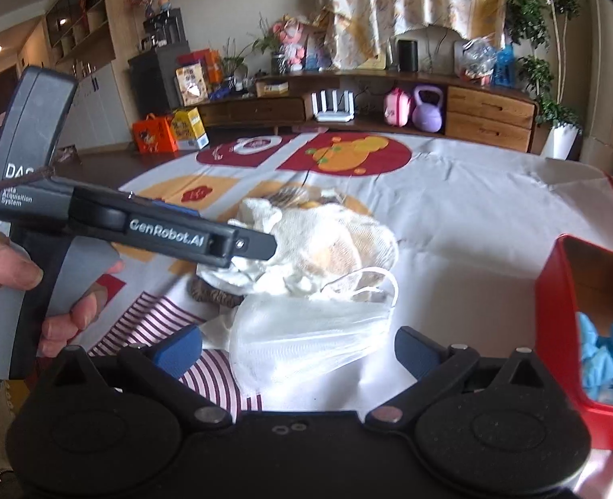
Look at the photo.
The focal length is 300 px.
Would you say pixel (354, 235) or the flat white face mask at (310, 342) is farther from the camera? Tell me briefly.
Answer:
It's pixel (354, 235).
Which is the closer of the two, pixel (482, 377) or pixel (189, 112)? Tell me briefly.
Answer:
That's pixel (482, 377).
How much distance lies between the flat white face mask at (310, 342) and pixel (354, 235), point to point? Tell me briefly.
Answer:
approx 11.9cm
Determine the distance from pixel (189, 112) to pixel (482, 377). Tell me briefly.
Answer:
224.8cm or so.
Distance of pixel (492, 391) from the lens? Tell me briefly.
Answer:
Close to 6.1cm.
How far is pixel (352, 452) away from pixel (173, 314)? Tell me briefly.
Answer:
They're about 25.7cm apart.
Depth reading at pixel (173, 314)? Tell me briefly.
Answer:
It's roughly 26.5cm from the lens.
